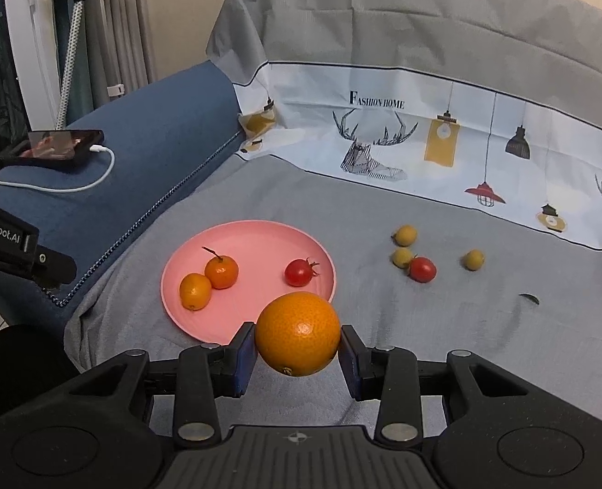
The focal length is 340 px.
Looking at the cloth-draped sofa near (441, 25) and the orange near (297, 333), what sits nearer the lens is the orange.
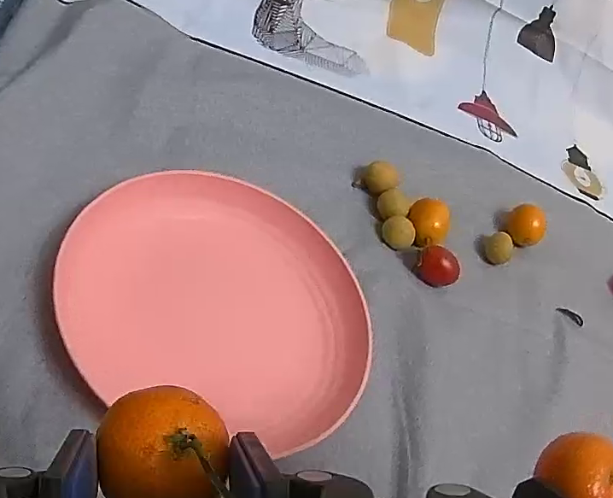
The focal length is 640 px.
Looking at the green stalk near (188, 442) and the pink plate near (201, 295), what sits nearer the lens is the green stalk.
